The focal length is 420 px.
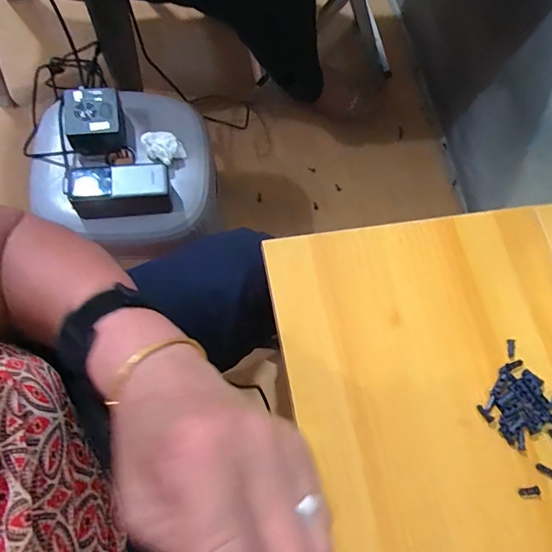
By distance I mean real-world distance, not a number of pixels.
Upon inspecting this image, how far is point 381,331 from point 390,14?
125.5 centimetres

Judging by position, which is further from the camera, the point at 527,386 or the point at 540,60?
the point at 540,60

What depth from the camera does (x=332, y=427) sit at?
0.349 meters

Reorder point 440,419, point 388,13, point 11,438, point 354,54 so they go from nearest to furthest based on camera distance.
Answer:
point 11,438, point 440,419, point 354,54, point 388,13

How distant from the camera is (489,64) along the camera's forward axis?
1.193 metres

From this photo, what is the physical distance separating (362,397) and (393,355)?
0.047 meters

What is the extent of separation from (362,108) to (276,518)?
1.061 metres

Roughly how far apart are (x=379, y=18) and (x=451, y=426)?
50.31 inches

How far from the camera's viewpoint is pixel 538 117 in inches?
30.26

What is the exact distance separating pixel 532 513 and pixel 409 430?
0.114 m

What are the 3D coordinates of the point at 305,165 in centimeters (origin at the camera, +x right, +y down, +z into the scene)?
(6.8, -25.5, 98.2)

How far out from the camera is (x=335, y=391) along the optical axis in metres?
0.355

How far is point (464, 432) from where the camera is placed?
1.185ft

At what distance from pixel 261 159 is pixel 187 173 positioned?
367mm

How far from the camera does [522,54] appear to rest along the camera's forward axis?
793 mm

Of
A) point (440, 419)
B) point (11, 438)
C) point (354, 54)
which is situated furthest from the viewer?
point (354, 54)

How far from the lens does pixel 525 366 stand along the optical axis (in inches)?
15.09

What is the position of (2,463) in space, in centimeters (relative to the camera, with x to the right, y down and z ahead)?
(-13.4, 9.2, 20.7)

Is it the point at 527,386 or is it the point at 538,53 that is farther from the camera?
the point at 538,53

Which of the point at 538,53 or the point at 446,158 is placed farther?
the point at 446,158

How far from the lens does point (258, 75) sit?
935mm

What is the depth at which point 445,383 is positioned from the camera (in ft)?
1.222

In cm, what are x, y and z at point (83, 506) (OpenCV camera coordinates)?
(-11.3, 13.5, 24.9)
